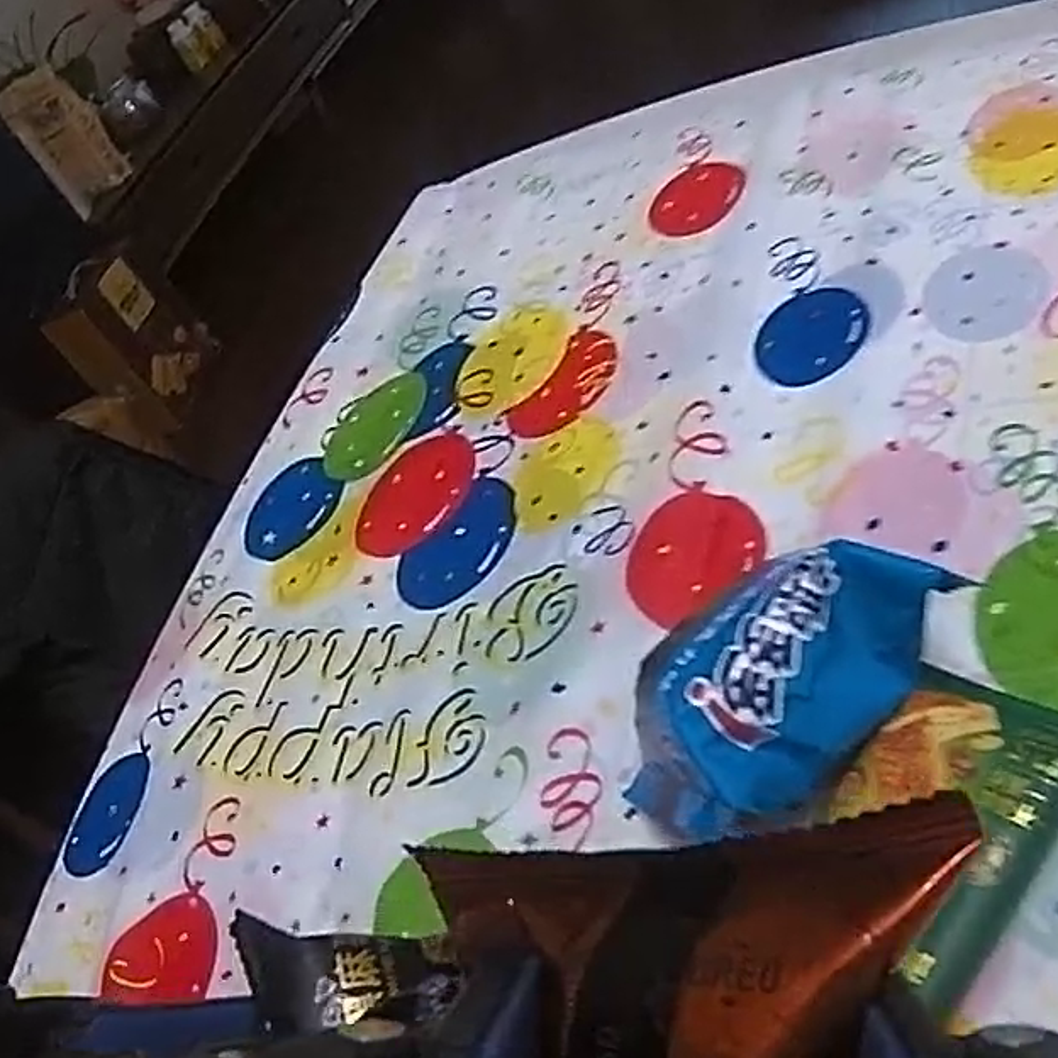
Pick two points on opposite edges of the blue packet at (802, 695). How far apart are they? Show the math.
Physical span ≈ 4.4 cm
Edges: (704, 611), (861, 745)
Span in the image = √((861 - 704)² + (745 - 611)²) = 206 px
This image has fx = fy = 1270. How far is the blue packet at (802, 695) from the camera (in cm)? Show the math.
Depth = focal length × physical span / span in the image = 1270 × 4.4 / 206 = 27.1 cm
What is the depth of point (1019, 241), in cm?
37.0
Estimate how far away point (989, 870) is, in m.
0.245
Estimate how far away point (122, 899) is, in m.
0.358
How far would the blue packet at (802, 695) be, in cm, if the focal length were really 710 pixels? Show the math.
Depth = focal length × physical span / span in the image = 710 × 4.4 / 206 = 15.2 cm
